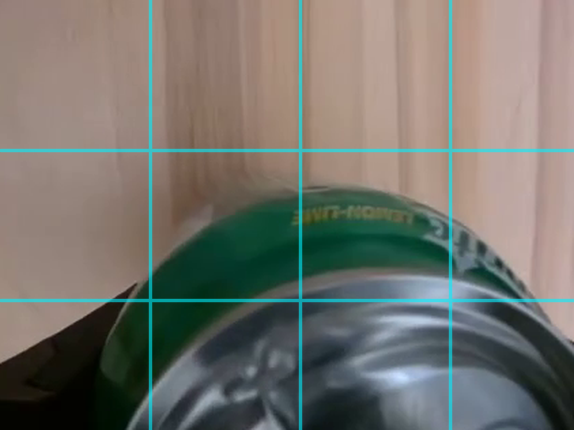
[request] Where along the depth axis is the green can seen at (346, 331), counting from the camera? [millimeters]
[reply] From the viewpoint of this photo, the green can seen at (346, 331) is 52 millimetres away.
